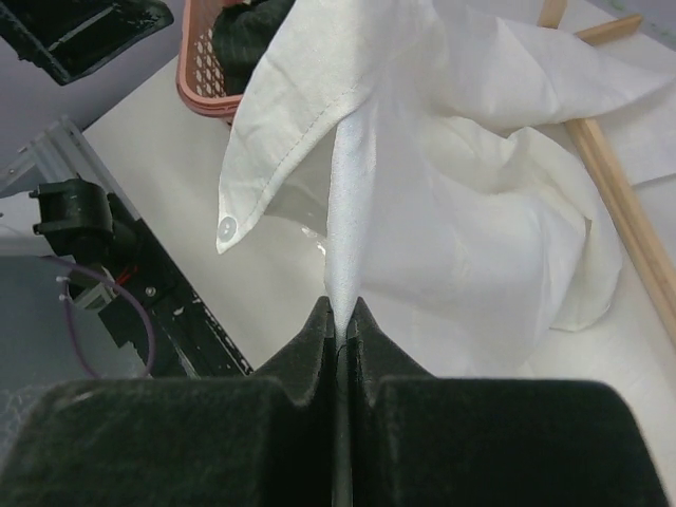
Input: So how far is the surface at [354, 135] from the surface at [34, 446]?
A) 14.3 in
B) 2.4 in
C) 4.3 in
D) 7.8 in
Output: C
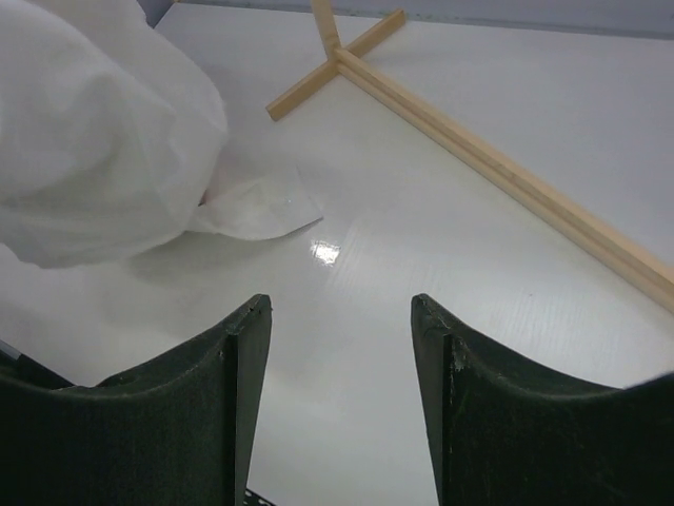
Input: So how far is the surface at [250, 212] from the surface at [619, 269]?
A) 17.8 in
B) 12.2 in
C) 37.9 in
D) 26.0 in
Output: A
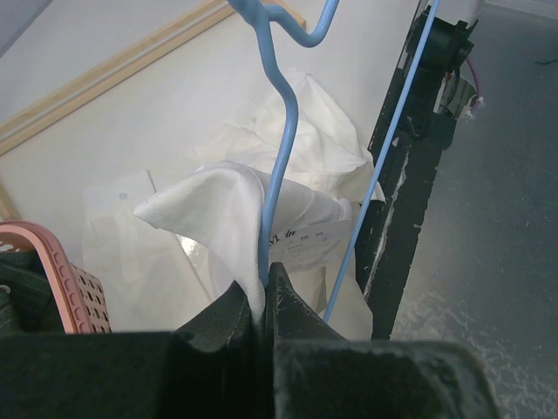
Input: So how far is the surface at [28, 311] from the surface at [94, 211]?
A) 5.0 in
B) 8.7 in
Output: B
